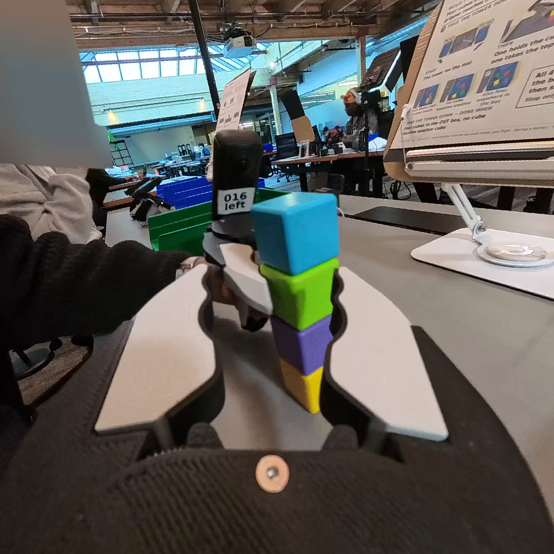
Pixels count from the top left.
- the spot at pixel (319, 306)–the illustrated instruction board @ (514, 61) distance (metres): 0.34
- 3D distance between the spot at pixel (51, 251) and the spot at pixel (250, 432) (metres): 0.33
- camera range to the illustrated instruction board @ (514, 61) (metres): 0.29
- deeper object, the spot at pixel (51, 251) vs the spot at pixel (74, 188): spot at pixel (74, 188)
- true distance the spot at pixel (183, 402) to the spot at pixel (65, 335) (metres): 0.40
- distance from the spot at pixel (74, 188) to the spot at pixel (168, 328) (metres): 0.77
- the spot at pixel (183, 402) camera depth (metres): 0.07
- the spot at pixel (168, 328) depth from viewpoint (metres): 0.09
